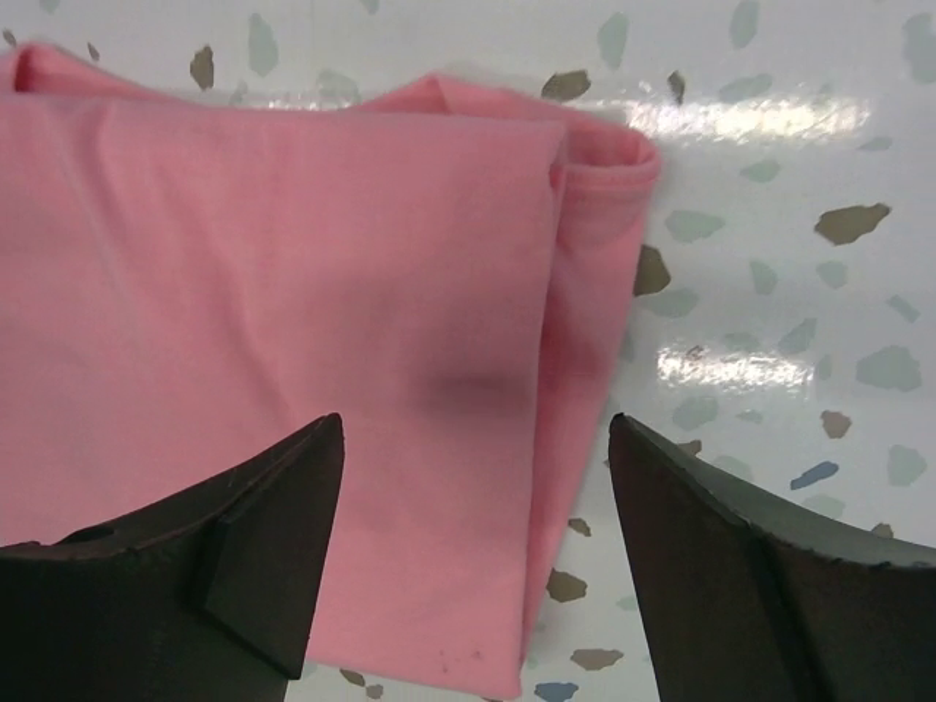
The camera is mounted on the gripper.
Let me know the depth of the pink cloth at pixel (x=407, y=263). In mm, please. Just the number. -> 169
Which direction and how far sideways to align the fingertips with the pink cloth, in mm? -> left 20
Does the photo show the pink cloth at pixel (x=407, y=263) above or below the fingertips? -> above
